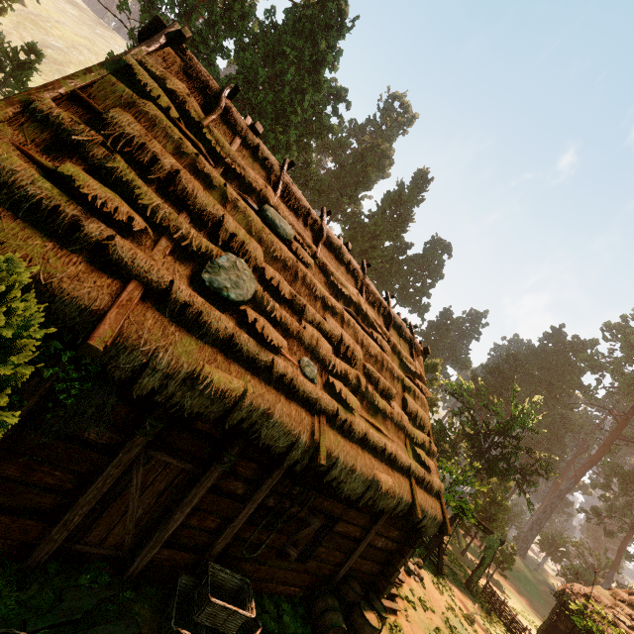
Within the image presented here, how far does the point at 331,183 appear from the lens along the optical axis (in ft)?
144

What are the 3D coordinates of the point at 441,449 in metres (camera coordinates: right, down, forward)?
(12.00, 12.77, 30.61)

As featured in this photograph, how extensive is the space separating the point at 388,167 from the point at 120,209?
56.3 metres

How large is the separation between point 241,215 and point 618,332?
67.1 m

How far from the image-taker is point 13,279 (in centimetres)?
261

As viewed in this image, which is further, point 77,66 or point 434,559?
point 77,66

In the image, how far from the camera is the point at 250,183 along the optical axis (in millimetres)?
6906

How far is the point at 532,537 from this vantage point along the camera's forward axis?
45.7m

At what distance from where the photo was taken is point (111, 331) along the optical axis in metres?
3.46

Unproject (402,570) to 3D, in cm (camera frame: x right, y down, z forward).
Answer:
(347, 1024, 1283)

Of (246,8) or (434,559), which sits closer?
(434,559)

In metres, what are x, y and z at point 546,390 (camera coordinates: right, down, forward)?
(43.20, 13.90, 59.72)

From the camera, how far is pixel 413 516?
784 centimetres

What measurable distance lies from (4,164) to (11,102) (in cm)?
103

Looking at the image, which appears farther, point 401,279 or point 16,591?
point 401,279

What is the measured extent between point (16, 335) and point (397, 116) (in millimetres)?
64781

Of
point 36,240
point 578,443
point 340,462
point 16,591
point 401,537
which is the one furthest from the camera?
point 578,443

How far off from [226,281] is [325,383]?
10.1ft

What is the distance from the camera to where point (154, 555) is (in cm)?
518

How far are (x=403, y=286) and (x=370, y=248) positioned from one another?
434 inches

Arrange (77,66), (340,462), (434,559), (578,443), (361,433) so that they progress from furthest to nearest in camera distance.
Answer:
1. (578,443)
2. (77,66)
3. (434,559)
4. (361,433)
5. (340,462)

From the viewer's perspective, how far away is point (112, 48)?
72.2 m

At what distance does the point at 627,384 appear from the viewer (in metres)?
43.7
